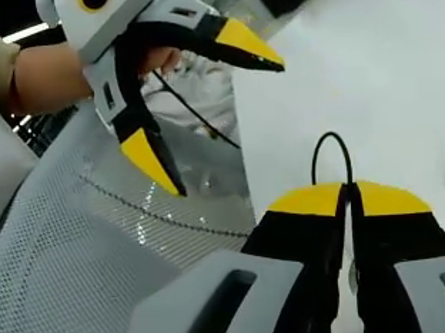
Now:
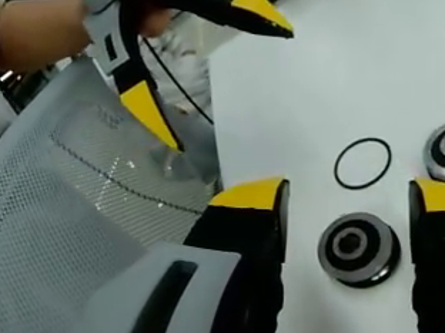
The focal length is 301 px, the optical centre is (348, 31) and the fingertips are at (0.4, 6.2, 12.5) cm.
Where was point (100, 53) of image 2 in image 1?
[100, 102]
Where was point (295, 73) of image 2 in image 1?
[320, 87]
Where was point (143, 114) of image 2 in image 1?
[143, 162]
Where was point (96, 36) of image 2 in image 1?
[94, 85]
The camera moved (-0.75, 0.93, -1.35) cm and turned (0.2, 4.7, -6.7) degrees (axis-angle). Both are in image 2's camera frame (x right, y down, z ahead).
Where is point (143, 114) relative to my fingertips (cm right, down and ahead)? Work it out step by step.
In image 1: (143, 162)
Lens distortion: too large to triangulate
Depth by eye ≈ 13.6 cm
Right of the camera ≈ -11.5 cm
Down from the camera ≈ 4.7 cm
From the fingertips = (right, down, depth) - fingertips = (-11.5, 4.7, 13.6) - (0.4, 6.2, 12.5) = (-11.9, -1.5, 1.1) cm
Between the fingers? no
